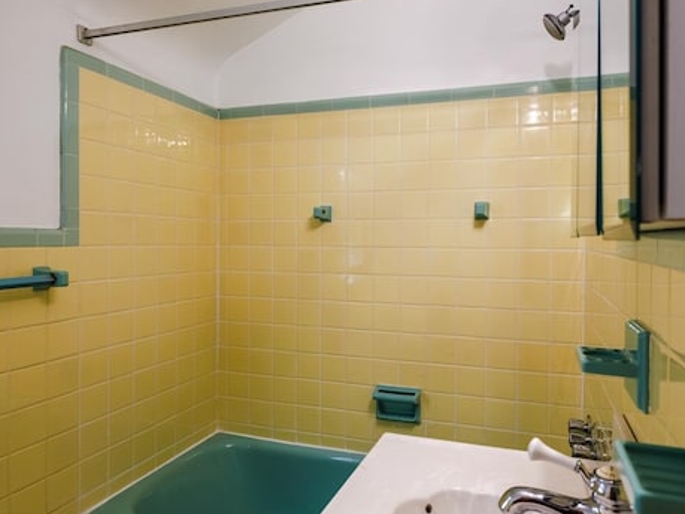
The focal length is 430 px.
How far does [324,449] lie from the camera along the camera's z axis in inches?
73.0

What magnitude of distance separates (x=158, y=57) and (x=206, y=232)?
72 centimetres

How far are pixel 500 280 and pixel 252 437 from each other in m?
1.30

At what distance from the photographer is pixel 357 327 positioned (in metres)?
1.81

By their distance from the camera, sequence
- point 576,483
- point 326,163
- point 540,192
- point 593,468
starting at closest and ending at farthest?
point 593,468, point 576,483, point 540,192, point 326,163

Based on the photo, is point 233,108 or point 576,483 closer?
point 576,483

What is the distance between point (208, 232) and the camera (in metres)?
1.97

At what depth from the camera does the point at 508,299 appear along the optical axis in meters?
1.61

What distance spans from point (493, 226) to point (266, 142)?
1.04 meters

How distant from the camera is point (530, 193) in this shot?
5.12ft

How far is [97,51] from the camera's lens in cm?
144

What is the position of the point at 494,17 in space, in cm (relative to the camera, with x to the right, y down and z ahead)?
(58, -91, 158)

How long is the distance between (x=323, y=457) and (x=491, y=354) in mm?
815

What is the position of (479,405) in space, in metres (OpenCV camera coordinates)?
(0.54, 0.57, 1.65)

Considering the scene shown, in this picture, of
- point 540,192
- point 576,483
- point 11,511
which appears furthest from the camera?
point 540,192

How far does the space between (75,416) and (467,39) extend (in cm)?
189

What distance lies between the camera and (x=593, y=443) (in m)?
1.03

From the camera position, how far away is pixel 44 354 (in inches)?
51.7

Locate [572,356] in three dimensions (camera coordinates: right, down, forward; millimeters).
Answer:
(842, 361, 1533)

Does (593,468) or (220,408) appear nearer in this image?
(593,468)

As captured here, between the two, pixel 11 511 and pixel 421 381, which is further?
pixel 421 381

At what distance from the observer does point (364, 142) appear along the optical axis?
177cm

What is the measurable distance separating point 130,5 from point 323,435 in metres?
1.79
